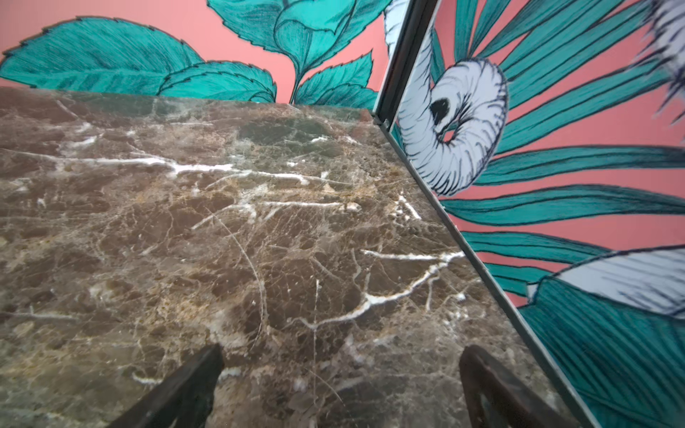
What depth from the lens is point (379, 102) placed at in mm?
472

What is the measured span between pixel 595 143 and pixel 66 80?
61.0 cm

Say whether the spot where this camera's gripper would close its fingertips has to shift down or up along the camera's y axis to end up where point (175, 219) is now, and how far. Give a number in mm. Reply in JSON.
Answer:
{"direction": "up", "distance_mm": 53}

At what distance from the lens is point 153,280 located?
0.592 ft

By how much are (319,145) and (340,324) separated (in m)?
0.227

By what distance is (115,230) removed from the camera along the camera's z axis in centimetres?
19.8

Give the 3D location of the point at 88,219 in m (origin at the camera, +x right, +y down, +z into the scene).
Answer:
(-0.210, -0.003, 0.200)

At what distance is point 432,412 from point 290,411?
9.7 cm

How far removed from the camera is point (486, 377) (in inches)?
3.03

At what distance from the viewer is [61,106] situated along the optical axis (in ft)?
0.898

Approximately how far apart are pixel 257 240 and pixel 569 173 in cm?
30.1

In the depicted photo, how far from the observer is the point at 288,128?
0.342m

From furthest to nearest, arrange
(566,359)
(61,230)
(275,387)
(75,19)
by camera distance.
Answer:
(75,19) → (566,359) → (61,230) → (275,387)

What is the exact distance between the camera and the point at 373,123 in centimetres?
40.5

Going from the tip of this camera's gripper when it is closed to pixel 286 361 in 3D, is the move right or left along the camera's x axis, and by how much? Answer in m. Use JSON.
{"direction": "left", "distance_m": 0.036}

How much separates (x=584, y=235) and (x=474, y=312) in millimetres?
122

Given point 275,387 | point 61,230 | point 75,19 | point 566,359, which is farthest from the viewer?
point 75,19

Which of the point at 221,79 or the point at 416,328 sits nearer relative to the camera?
the point at 416,328

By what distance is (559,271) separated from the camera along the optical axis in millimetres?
242

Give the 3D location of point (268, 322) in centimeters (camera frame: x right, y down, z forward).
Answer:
(-5.3, 7.0, 17.9)

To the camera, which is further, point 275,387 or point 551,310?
point 551,310

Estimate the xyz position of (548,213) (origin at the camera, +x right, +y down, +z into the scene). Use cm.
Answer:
(21.5, -0.9, 24.7)

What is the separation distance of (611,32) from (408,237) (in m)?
0.229

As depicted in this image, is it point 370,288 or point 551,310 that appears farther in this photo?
point 551,310

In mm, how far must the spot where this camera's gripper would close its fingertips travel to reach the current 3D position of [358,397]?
92

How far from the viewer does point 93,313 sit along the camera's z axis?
16.0 cm

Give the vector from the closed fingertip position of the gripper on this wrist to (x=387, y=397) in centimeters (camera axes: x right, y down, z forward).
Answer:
(3.4, 6.3, 7.1)
